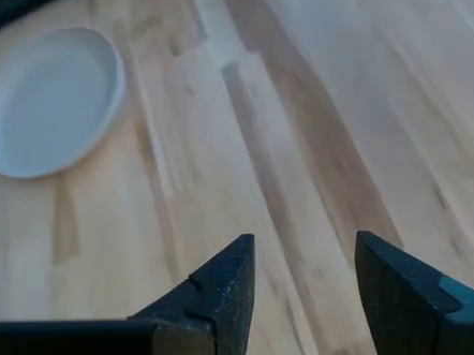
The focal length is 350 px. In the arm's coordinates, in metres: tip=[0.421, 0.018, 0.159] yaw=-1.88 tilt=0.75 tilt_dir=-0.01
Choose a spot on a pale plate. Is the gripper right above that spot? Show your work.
Pale plate: pixel (60, 95)
Where the gripper would land: (347, 287)
Gap right in the image ≈ -0.310 m
Gap up in the image ≈ 0.218 m
Image right, in the arm's axes = (cos(yaw), sin(yaw)) = (cos(-1.88), sin(-1.88)) = (-0.304, -0.953)
Image up, in the arm's axes = (-sin(yaw), cos(yaw)) = (0.953, -0.304)
Move = gap right × image right + gap up × image up = -0.310 × (-0.304, -0.953) + 0.218 × (0.953, -0.304) = (0.302, 0.229) m
Target = tip + move = (0.421, 0.018) + (0.302, 0.229) = (0.723, 0.247) m
Distance to move = √(0.302² + 0.229²) = 0.379 m
Lined up (within 0.02 m)? 0.379 ≥ 0.02, so no
